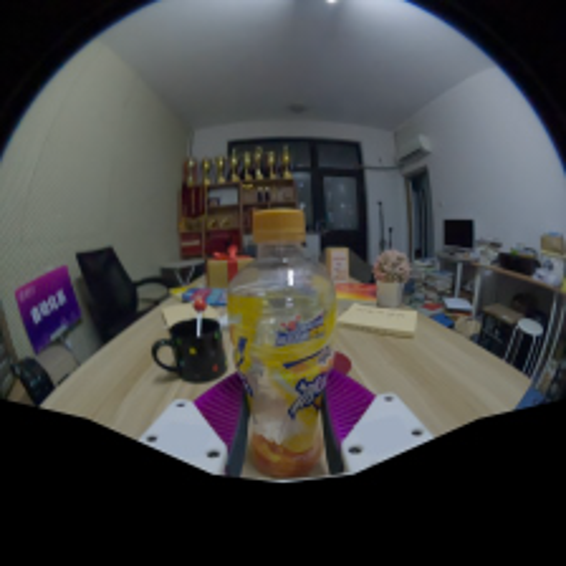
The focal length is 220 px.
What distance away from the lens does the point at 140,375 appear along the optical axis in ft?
0.969

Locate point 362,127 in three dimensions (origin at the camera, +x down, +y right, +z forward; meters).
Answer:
(-2.907, 1.494, 3.193)

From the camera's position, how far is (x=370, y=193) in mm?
3438

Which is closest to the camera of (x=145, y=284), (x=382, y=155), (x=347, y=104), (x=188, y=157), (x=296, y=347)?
(x=296, y=347)

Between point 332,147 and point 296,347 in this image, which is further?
point 332,147

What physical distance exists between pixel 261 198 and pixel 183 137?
1.748 m

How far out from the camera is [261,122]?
308.0 cm

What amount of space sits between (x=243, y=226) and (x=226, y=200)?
20.03 inches

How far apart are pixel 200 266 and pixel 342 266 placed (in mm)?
2149

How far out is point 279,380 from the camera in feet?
0.354

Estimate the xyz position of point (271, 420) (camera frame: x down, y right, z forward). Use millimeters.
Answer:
(87, -7, 120)

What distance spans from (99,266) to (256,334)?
1666 millimetres

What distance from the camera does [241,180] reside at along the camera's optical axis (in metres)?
3.058

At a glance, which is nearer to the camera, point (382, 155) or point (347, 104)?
point (347, 104)

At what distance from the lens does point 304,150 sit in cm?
323.3

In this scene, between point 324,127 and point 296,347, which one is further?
point 324,127

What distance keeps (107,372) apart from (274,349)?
38.7 cm

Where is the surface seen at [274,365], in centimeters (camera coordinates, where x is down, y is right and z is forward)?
(4.2, -0.5, 10.6)

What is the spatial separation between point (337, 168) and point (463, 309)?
296.8 centimetres

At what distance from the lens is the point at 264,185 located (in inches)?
123.86

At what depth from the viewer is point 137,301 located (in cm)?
148.0

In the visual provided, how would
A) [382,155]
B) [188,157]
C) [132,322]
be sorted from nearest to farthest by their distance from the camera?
[132,322] → [188,157] → [382,155]

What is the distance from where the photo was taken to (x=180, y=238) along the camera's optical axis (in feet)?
10.285
